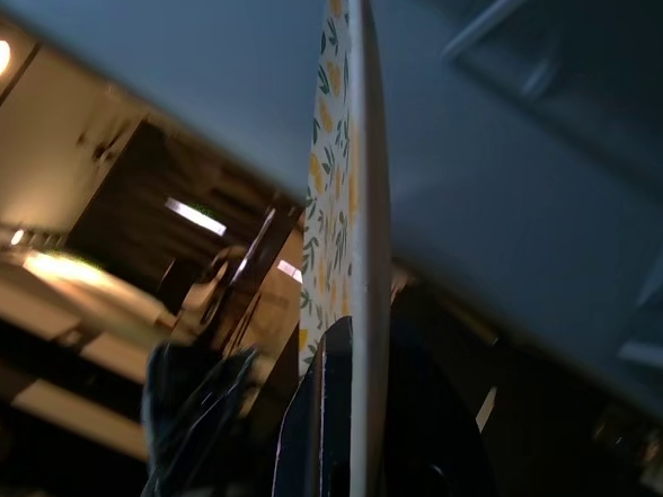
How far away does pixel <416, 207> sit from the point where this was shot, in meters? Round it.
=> Around 0.30 m.
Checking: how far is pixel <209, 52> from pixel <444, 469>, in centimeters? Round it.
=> Around 27 cm.
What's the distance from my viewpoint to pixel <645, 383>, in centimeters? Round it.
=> Around 33 cm.
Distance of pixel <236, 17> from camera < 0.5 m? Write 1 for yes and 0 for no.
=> 1
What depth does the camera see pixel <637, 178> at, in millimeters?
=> Around 332 mm.
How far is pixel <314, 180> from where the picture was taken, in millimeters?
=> Around 204 mm.
